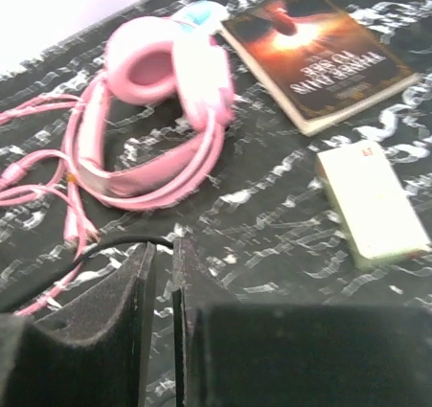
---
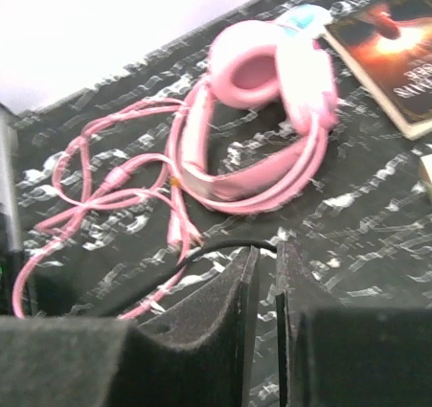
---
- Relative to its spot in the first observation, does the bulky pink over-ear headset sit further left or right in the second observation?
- Right.
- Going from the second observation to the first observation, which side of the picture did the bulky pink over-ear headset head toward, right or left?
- Left.
